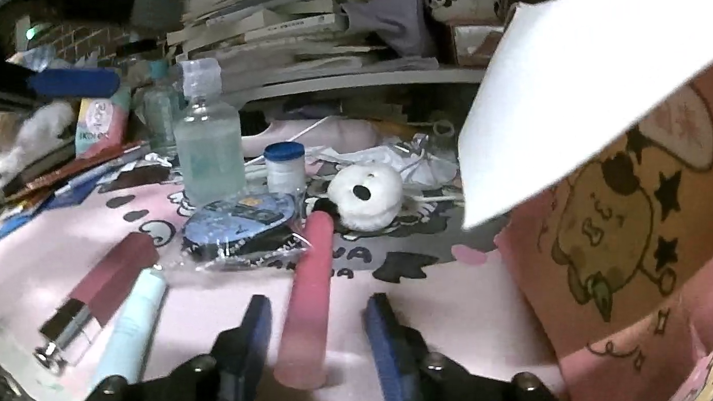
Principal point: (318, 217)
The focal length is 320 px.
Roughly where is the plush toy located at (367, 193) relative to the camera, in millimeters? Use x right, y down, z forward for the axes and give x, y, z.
(27, -15, 180)
